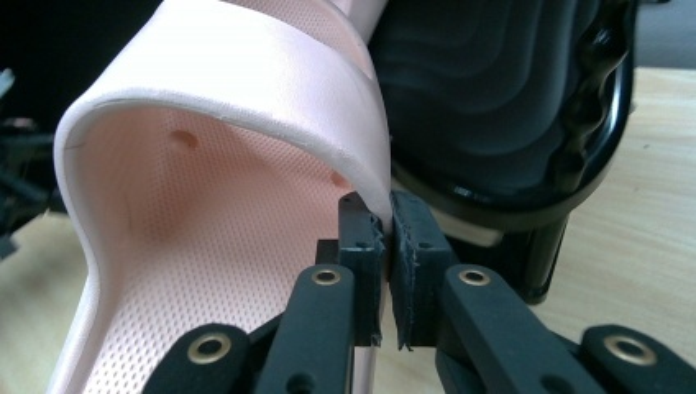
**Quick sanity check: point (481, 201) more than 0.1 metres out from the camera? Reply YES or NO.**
YES

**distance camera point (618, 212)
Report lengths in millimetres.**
277

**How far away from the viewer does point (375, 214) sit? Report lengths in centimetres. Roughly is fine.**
9

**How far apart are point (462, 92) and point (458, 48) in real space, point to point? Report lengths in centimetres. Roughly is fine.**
4

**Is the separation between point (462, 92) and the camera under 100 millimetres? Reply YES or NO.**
NO

